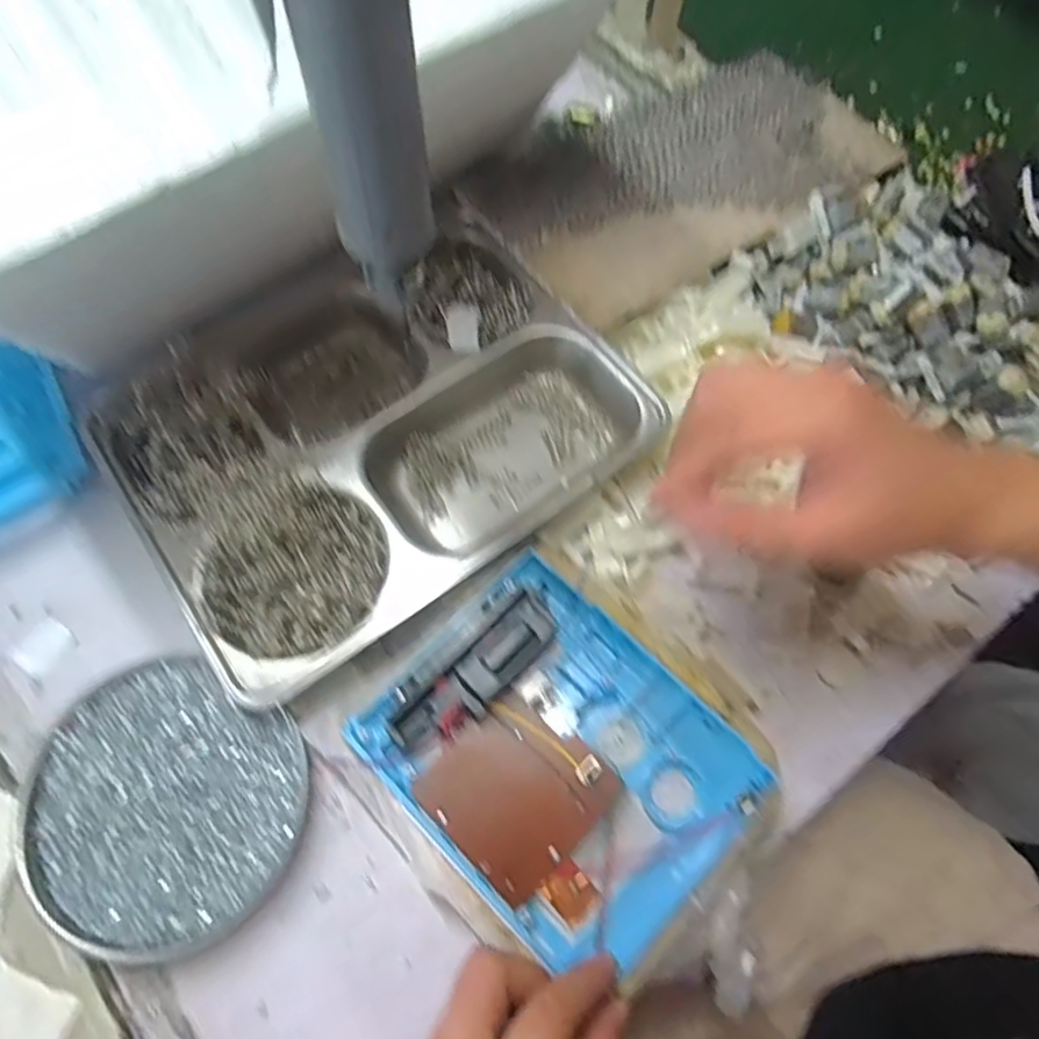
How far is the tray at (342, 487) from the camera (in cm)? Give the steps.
Endpoints: (181, 613), (598, 335)
Physical size ~ 29.5 cm
Apparent size = sqrt((598 - 181)**2 + (613 - 335)**2) = 501 px
Focal length ~ 710 px
Depth = focal length * physical size / apparent size = 710 * 29.5 / 501 = 41.8 cm
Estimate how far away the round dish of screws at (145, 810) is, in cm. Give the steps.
Endpoints: (163, 656), (163, 963)
Physical size ~ 15.4 cm
Apparent size = 963 - 656 = 307 px
Depth = focal length * physical size / apparent size = 710 * 15.4 / 307 = 35.6 cm
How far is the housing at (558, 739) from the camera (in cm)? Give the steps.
Endpoints: (424, 643), (700, 897)
Physical size ~ 17.5 cm
Apparent size = sqrt((700 - 424)**2 + (897 - 643)**2) = 375 px
Depth = focal length * physical size / apparent size = 710 * 17.5 / 375 = 33.1 cm
